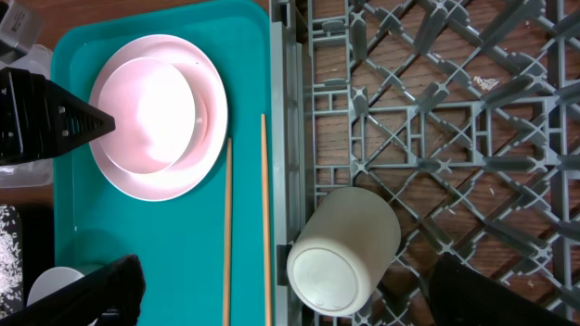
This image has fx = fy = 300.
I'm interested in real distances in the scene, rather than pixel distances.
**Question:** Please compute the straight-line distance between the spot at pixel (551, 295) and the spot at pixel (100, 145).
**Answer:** approx. 46.3 cm

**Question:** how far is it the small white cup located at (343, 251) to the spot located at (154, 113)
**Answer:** approx. 27.5 cm

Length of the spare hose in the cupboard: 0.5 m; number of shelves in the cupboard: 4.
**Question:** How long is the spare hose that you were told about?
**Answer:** 0.5 m.

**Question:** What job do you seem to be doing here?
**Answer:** I seem to be moving dishes between a tray and a dish rack.

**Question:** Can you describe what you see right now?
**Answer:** I see a teal tray with a pink cup-like dish on a pink plate and two thin sticks, beside a grey rack with an off-white cup lying in it, and black gripper parts at the edges.

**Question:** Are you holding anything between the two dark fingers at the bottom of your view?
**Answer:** No, nothing that I can see.

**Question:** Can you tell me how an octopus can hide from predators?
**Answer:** An octopus can change its colour and skin texture to blend in with its surroundings.

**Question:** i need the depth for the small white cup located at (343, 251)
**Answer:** approx. 18.2 cm

